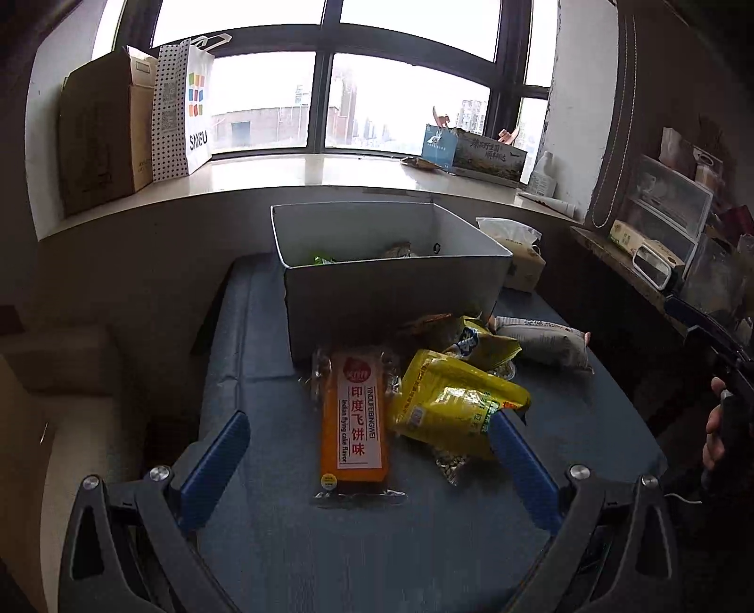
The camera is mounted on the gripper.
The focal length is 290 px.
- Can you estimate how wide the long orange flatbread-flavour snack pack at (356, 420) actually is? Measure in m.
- About 0.054 m across.
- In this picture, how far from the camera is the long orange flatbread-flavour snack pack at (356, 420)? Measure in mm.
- I'd estimate 241 mm.
